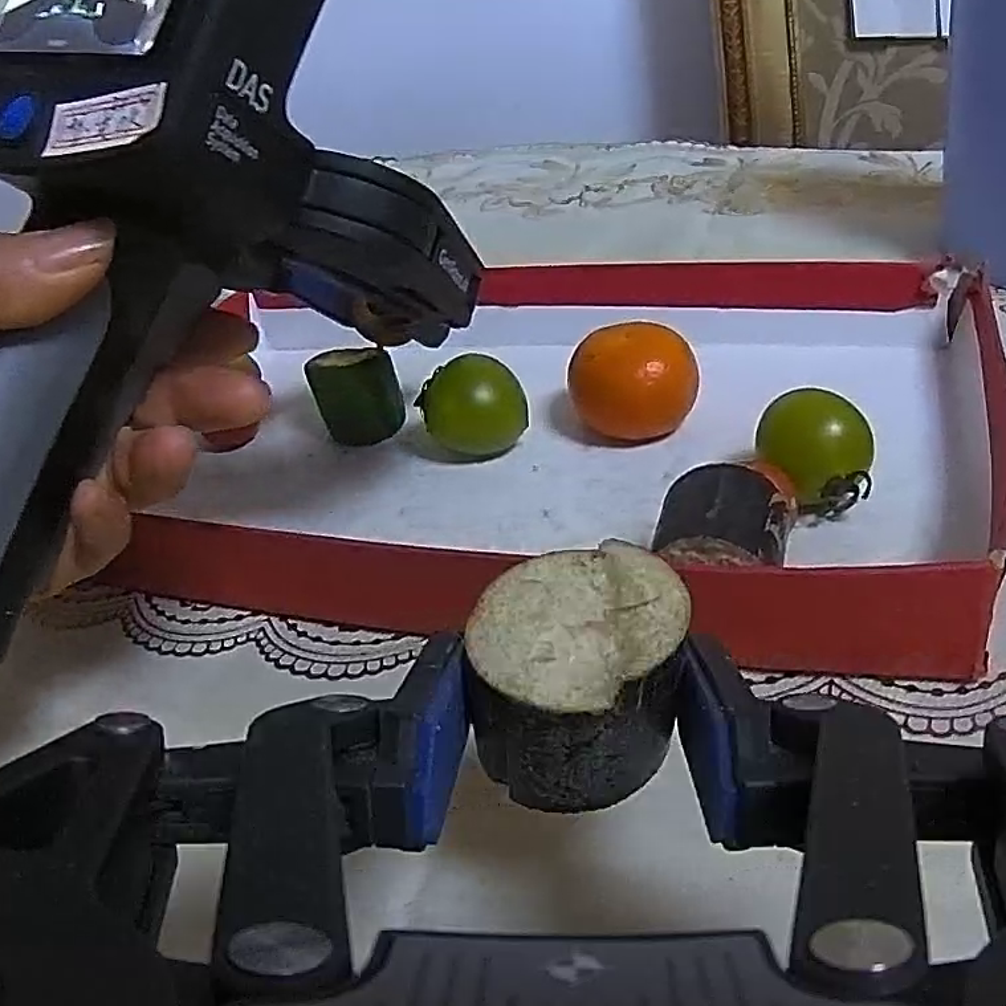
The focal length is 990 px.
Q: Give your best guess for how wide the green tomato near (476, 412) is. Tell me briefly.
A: Roughly 36 mm.
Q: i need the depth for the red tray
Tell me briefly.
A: 210 mm, roughly.
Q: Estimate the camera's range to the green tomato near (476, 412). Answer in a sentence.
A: It's about 324 mm away.
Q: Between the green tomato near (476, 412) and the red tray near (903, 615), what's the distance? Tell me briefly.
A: Estimated: 162 mm.
